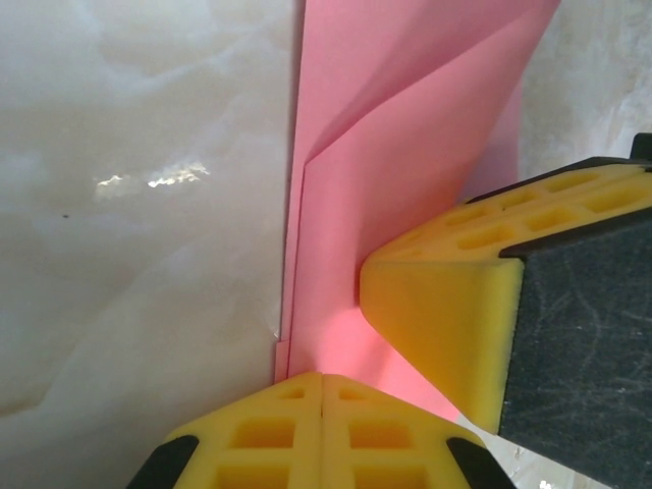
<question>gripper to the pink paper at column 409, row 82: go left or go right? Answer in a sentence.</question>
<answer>With the gripper as reference, the pink paper sits to the right.</answer>
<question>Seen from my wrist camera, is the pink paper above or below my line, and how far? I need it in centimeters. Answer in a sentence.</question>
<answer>Measured in the wrist cam image, the pink paper's vertical distance from the end effector's aim line is 6.6 centimetres up.</answer>
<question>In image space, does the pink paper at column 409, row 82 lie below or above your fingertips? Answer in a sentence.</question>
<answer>The pink paper at column 409, row 82 appears above the fingertips in the picture.</answer>
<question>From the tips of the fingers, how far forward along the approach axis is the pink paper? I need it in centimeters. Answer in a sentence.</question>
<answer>In the gripper's forward direction, the gap from the tips to the pink paper measures 3.7 centimetres.</answer>
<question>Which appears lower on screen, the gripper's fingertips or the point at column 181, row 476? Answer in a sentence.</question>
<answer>The point at column 181, row 476 is lower in the image.</answer>
